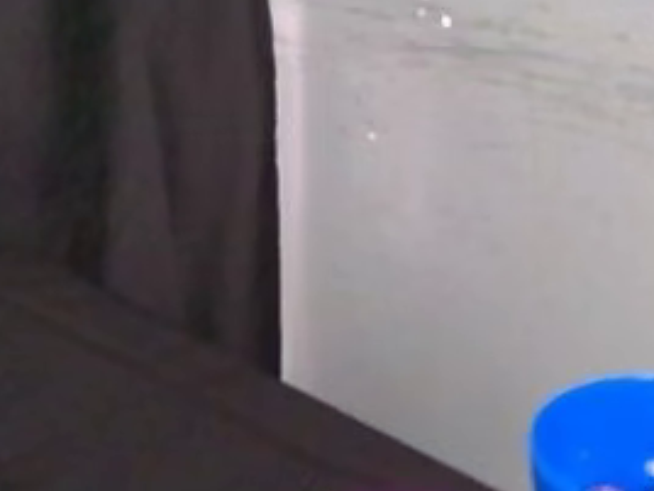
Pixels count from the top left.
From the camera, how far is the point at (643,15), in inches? 27.2 in
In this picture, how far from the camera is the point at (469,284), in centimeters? 88.1 cm
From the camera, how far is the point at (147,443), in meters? 0.556 m
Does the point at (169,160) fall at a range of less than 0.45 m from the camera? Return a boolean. False
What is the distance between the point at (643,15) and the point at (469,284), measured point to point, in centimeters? 29.3 cm
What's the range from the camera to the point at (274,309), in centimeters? 101.9 cm
